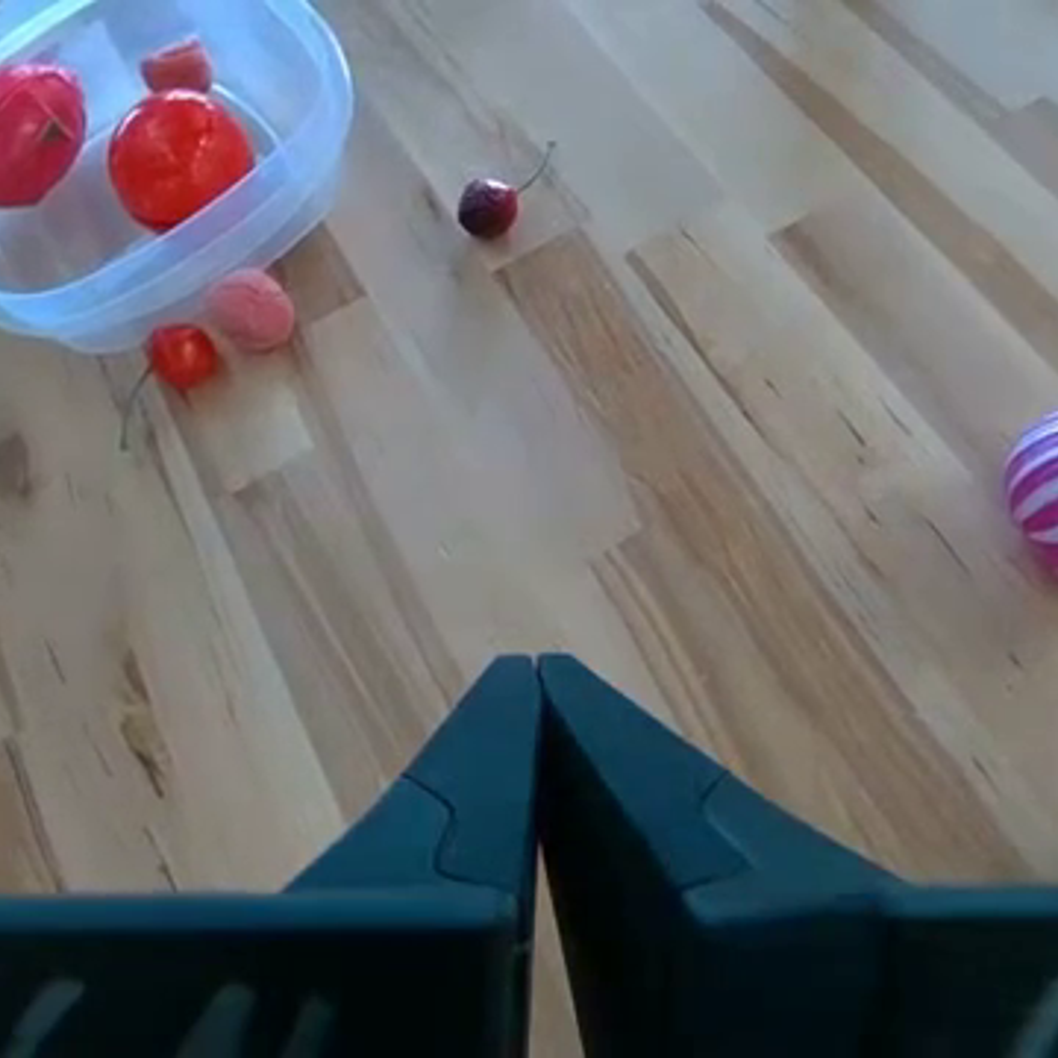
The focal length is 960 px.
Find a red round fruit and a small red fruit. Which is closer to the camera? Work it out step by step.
Red round fruit: at (177, 148), depth ≈ 37.0 cm
Small red fruit: at (177, 69), depth ≈ 42.4 cm
Compare the depths: 37.0 < 42.4
Answer: red round fruit
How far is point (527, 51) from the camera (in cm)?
40.9
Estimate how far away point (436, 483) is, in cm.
33.7
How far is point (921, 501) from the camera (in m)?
0.303
